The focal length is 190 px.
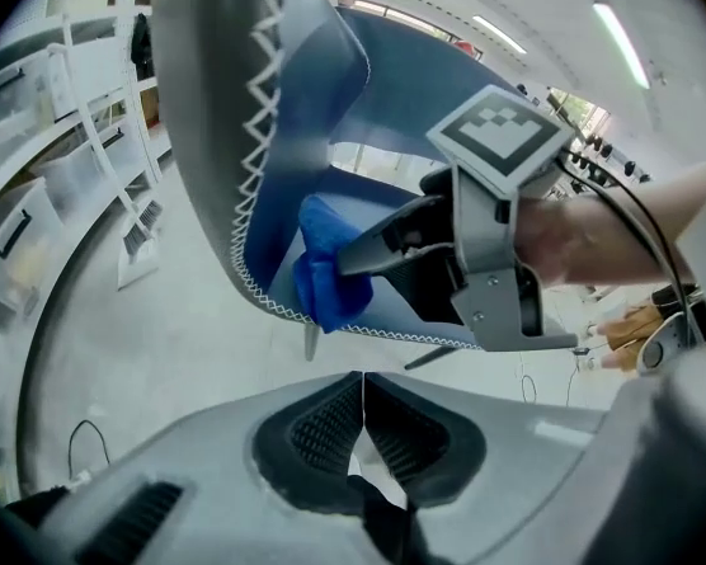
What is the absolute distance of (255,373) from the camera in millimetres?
546

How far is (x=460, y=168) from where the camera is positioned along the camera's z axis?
3.89 inches

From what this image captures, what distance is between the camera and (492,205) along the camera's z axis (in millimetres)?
92

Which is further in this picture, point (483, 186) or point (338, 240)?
point (338, 240)

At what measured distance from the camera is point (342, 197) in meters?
0.360

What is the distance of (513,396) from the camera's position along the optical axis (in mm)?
663

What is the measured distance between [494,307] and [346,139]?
545 mm

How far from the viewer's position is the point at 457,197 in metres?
0.100

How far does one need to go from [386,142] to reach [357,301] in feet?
1.700

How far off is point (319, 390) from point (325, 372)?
1.931 feet

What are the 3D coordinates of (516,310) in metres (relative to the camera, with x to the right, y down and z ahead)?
(0.107, 0.019, 0.102)

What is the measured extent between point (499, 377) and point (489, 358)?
0.353 ft

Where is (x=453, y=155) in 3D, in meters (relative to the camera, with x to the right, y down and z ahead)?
(0.065, -0.083, 0.101)

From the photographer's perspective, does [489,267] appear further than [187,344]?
No

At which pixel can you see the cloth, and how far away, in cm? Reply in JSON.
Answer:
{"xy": [326, 274], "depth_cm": 17.4}

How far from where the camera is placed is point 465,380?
66.6cm

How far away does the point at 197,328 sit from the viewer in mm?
559

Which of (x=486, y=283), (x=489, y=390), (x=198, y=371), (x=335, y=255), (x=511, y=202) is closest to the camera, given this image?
(x=511, y=202)
